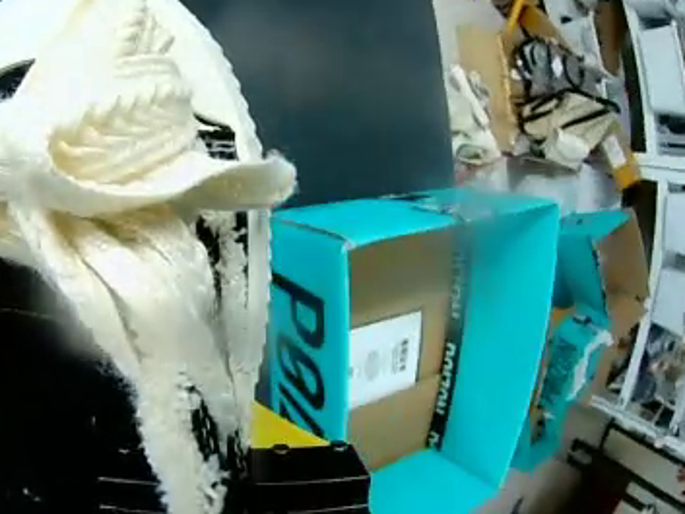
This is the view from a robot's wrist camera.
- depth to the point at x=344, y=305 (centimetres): 27.6
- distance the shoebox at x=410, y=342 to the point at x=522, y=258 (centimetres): 18.4
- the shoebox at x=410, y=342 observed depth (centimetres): 53.6
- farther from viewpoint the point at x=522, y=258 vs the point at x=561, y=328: point at x=561, y=328
